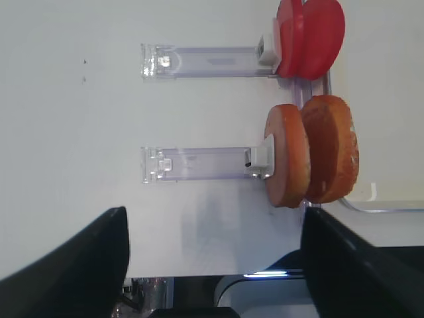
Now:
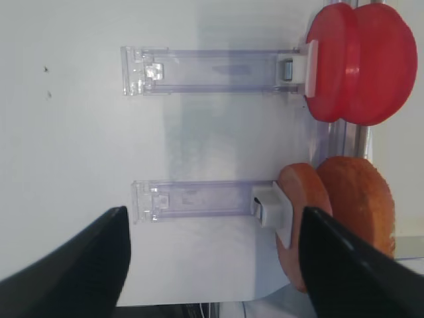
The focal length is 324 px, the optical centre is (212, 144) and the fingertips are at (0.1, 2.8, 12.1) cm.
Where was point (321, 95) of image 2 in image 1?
[285, 58]
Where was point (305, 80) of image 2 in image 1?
[273, 48]
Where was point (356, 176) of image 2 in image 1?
[322, 103]
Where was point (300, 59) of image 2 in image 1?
[267, 33]
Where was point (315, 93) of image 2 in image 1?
[282, 58]
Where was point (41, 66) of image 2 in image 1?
[79, 58]
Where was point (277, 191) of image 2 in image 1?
[264, 141]
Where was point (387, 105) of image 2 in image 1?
[330, 51]
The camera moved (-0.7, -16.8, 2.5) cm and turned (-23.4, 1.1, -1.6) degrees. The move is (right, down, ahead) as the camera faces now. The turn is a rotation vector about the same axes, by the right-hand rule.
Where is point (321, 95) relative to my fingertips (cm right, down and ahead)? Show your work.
In image 1: (285, 58)
Lens distortion: small
With the camera's turn undone = (285, 58) rotated by (23.4, -1.1, 1.6) degrees = (299, -108)
Parallax in y = -108 - 95 = -203 px
Pixels from centre = -108 - 144 = -252 px
Depth = (focal length * move down - pixels from centre * move ahead) / parallax = (324 * (-16.8) - (-252) * 2.5) / (-203) = (-5443.2 - (-630)) / (-203) = -4813.2 / (-203) = 23.7 cm
Right of the camera = (x - centre x) * depth / focal length = (321 - 212) * 23.7 / 324 = 8.0 cm
Down from the camera = (y - centre y) * depth / focal length = (95 - 144) * 23.7 / 324 = -3.6 cm
From the fingertips = (right, down, depth) - fingertips = (8.0, -3.6, 23.7) - (0.1, 2.8, 12.1) = (7.9, -6.4, 11.6) cm
Between the fingers? no
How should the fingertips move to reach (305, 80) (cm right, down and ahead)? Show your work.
In image 1: (273, 48)
Lens distortion: small
With the camera's turn undone = (273, 48) rotated by (23.4, -1.1, 1.6) degrees = (286, -124)
Parallax in y = -124 - 80 = -204 px
Pixels from centre = -124 - 144 = -268 px
Depth = (focal length * move down - pixels from centre * move ahead) / parallax = (324 * (-16.8) - (-268) * 2.5) / (-204) = (-5443.2 - (-670)) / (-204) = -4773.2 / (-204) = 23.4 cm
Right of the camera = (x - centre x) * depth / focal length = (305 - 212) * 23.4 / 324 = 6.7 cm
Down from the camera = (y - centre y) * depth / focal length = (80 - 144) * 23.4 / 324 = -4.6 cm
From the fingertips = (right, down, depth) - fingertips = (6.7, -4.6, 23.4) - (0.1, 2.8, 12.1) = (6.6, -7.4, 11.3) cm
Between the fingers? no
